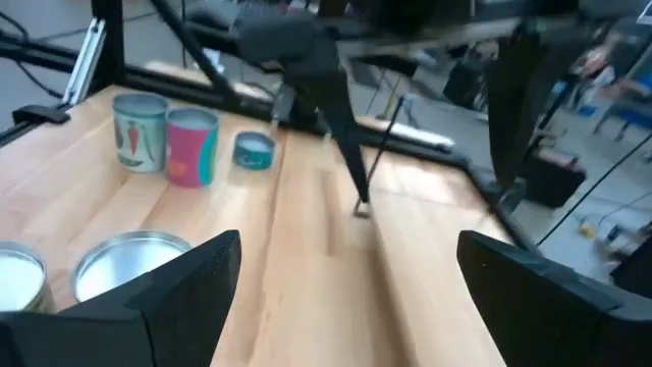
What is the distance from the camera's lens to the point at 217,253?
0.283ft

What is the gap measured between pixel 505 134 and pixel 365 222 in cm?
30.6

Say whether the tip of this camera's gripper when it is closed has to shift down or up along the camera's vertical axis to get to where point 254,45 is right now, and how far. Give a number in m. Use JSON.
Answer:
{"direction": "up", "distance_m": 0.081}

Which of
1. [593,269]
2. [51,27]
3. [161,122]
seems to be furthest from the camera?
[51,27]

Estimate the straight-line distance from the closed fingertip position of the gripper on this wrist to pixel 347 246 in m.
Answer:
0.318

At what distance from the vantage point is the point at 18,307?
6.50 inches

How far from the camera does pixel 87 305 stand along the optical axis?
0.060 metres

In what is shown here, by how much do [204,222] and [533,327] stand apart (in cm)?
36.3

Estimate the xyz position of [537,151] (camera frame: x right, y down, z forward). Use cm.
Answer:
(165.5, -27.0, 253.5)

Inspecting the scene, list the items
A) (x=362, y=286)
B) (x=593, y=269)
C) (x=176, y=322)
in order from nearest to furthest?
(x=176, y=322), (x=362, y=286), (x=593, y=269)

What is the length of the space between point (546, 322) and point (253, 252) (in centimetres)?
32.7

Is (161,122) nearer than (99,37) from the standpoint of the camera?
Yes

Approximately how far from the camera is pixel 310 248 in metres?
0.399

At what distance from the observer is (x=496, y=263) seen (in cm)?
8.6

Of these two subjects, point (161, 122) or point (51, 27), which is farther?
point (51, 27)

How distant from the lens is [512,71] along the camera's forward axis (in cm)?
17.3

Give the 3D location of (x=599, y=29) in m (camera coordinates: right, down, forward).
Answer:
(0.124, -0.071, 0.147)

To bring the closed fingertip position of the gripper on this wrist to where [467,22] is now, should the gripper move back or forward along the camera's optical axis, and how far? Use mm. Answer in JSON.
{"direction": "forward", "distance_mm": 48}

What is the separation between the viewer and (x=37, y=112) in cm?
46.2

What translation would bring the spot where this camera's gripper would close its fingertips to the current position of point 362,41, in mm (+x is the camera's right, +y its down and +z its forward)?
(8, -89, 51)

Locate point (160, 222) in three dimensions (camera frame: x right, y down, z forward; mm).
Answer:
(-182, 41, 366)

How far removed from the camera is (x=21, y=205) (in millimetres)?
335

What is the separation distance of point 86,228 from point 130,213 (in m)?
0.044

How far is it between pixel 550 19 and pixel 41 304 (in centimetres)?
30.0

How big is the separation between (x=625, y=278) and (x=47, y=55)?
2891mm

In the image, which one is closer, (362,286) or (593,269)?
(362,286)

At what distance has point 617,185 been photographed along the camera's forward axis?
366.3 cm
